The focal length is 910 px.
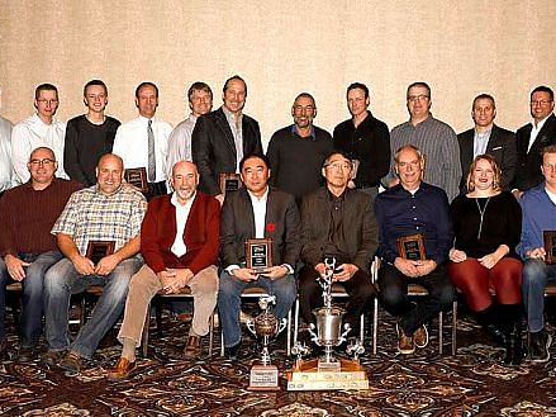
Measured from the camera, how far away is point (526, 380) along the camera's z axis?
496cm

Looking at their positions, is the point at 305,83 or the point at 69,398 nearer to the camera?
the point at 69,398

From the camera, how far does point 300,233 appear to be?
19.0 feet

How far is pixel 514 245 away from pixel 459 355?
793 mm

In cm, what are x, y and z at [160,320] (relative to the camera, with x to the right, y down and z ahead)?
(-78, 74, 607)

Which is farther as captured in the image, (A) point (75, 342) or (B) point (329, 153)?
(B) point (329, 153)

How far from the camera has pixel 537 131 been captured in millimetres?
6628

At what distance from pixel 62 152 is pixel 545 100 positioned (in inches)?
140

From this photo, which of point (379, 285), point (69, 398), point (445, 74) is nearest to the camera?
point (69, 398)

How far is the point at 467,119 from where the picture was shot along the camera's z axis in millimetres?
8433

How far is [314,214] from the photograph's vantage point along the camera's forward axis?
5788 mm

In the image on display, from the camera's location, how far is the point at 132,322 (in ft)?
17.3

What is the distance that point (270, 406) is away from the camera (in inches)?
175

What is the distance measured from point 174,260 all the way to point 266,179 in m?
0.77

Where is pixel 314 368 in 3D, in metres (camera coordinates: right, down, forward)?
(0.19, 0.84, 4.82)

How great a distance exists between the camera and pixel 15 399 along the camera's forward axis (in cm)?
455

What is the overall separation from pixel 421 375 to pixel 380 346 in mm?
772

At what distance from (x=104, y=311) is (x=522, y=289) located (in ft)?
8.20

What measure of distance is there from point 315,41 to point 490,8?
1633 mm

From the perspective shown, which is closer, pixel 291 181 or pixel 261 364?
pixel 261 364

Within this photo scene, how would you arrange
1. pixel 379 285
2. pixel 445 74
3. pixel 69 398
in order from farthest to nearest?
pixel 445 74, pixel 379 285, pixel 69 398

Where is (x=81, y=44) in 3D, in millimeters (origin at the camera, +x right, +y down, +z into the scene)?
(-1783, -1484, 8286)

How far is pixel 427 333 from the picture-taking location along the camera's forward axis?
589 centimetres
